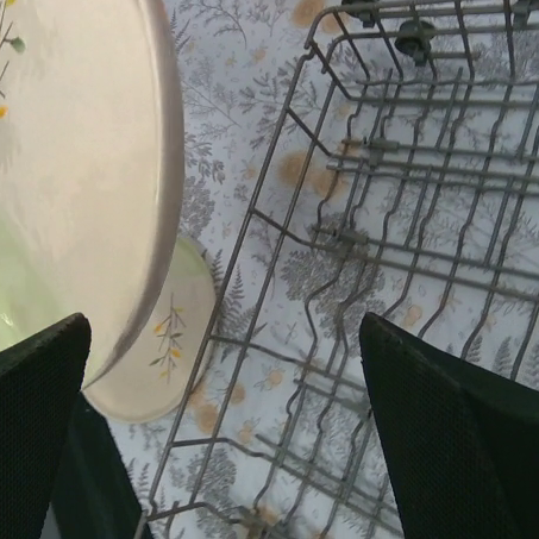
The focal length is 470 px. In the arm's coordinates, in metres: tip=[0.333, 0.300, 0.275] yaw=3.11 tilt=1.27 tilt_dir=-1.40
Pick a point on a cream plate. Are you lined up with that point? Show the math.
Cream plate: at (144, 387)
Going straight down, the gripper lands at: (411, 381)
Offset right in the picture ≈ -0.266 m
Offset up in the picture ≈ 0.007 m
Picture right, in the arm's axes = (cos(yaw), sin(yaw)) = (cos(3.11), sin(3.11)) = (-1.000, 0.032)
Picture up, in the arm's axes = (-sin(yaw), cos(yaw)) = (-0.032, -1.000)
Move = offset right · picture right + offset up · picture up = -0.266 · (-1.000, 0.032) + 0.007 · (-0.032, -1.000) = (0.266, -0.016) m
New position = tip + move = (0.333, 0.300) + (0.266, -0.016) = (0.599, 0.284) m
Length of the move = √(0.266² + (-0.016)²) = 0.266 m
Lined up (within 0.02 m)? 0.266 ≥ 0.02, so no
